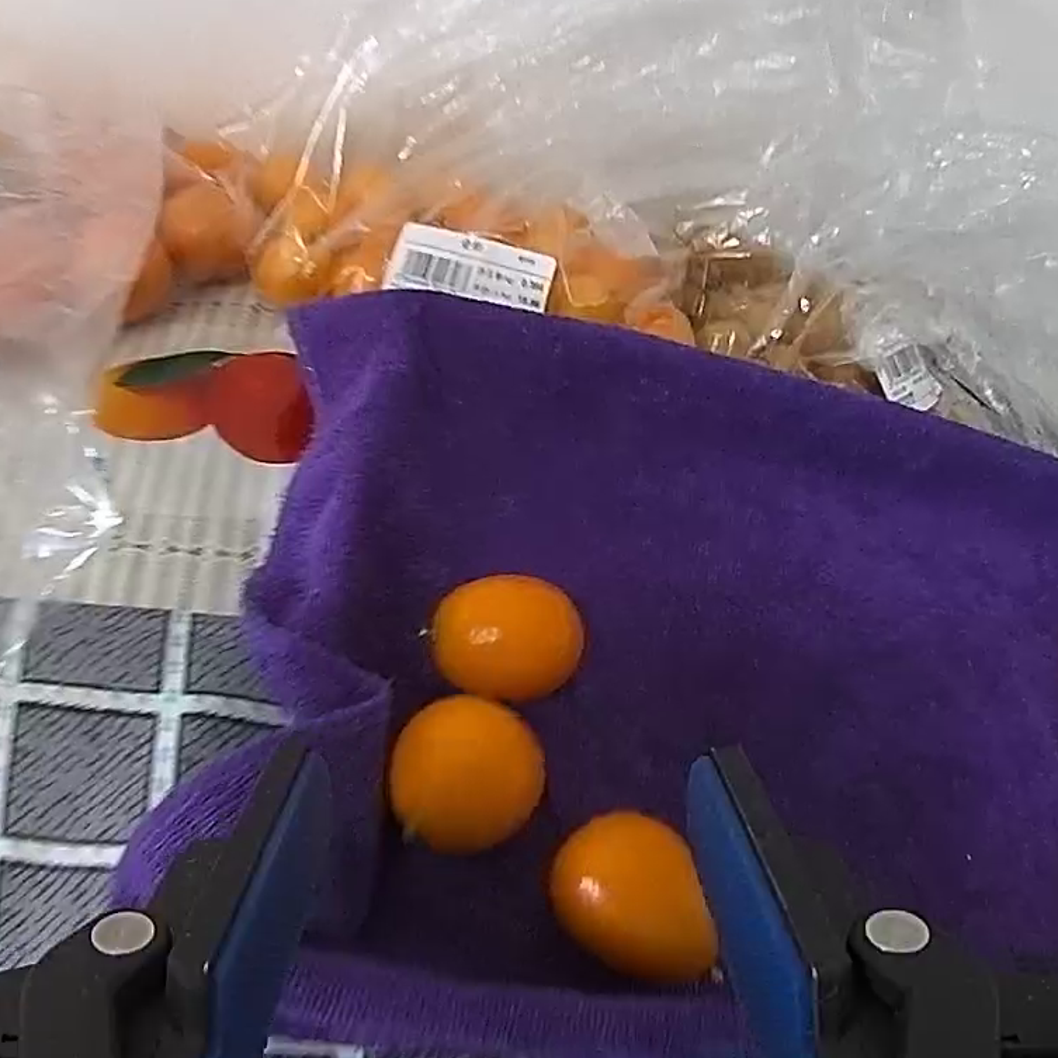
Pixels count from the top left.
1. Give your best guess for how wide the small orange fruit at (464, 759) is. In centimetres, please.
3.3
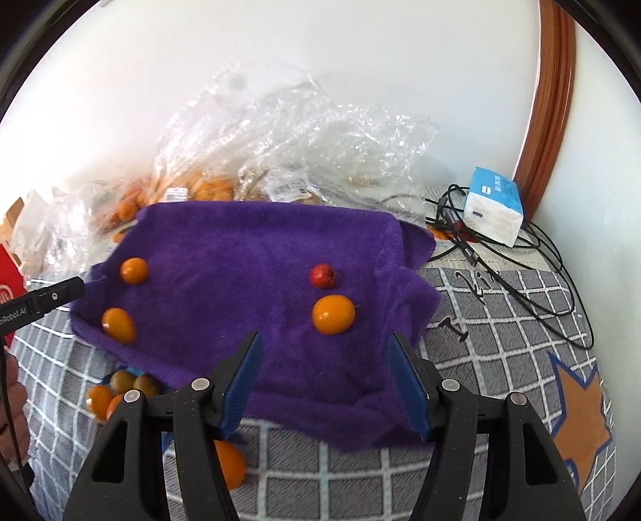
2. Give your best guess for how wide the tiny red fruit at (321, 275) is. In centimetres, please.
2.4
